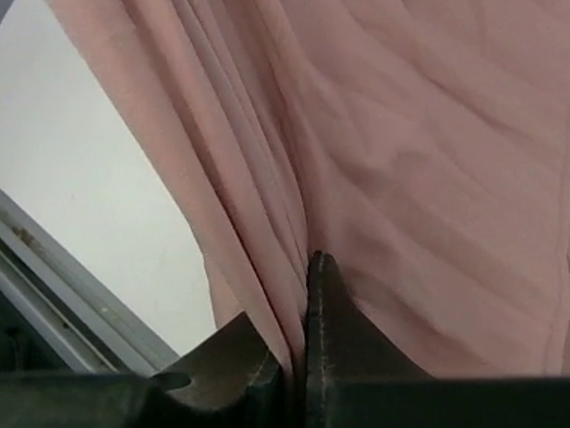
Work out how far point (521, 313) is from the camera's viewpoint. 8.4 inches
Work out how far point (59, 48) is from the camera's viewpoint. 18.7 inches
Work out how far point (518, 122) is from the camera's viewpoint. 9.0 inches
Work out how far point (522, 368) is from the camera's viewpoint. 8.2 inches
Work out how far point (63, 38) is from the camera's viewpoint. 18.7 inches
